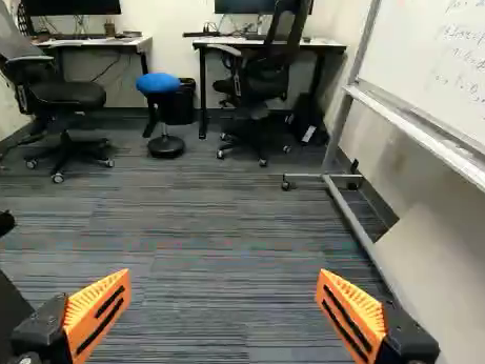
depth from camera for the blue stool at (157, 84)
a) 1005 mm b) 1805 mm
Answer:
b) 1805 mm
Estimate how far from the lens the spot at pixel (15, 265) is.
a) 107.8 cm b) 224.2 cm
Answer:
a) 107.8 cm
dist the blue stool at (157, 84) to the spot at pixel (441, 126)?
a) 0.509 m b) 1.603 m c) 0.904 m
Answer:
b) 1.603 m
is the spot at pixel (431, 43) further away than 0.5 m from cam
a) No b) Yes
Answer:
b) Yes
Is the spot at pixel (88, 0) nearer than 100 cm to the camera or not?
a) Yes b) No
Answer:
b) No
